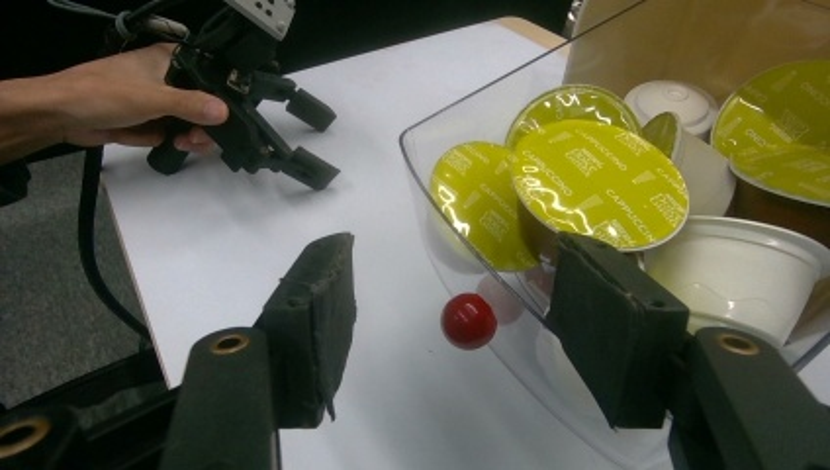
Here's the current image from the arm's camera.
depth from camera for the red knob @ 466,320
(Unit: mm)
126 mm.
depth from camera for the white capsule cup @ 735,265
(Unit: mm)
119 mm.
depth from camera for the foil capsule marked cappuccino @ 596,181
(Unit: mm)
128 mm.
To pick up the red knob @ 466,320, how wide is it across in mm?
16 mm.
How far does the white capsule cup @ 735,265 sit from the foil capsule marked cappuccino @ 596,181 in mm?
45 mm.
